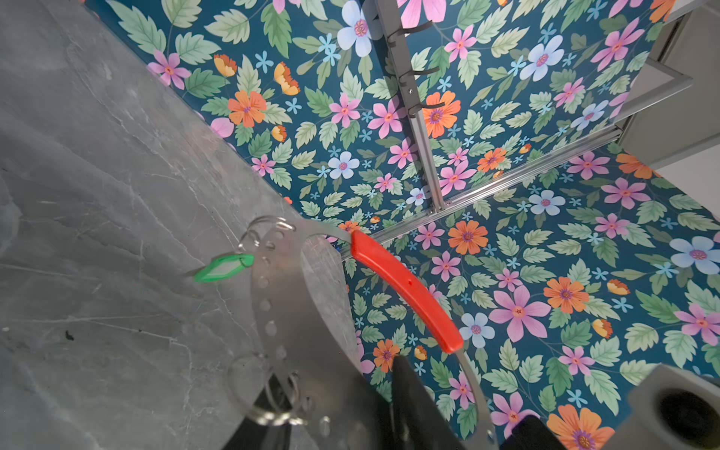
how far is pixel (198, 374) from pixel (164, 91) in real life
(Unit: inches) Round it.
Answer: Best guess: 17in.
Work out how far pixel (198, 374) is from the camera's viewpoint. (Unit: inches) Round it.
Answer: Pixel (198, 374) sits about 12in away.
What's the distance from my viewpoint to pixel (333, 248)? (Unit: inches) Round it.
Answer: Pixel (333, 248) sits about 35in away.
Measure how far pixel (537, 15) and pixel (388, 27) are from each other. (Unit: inches) Round it.
Answer: Close to 12in.
Taking 30in as the threshold, is pixel (388, 27) beyond it from the camera?
Answer: no
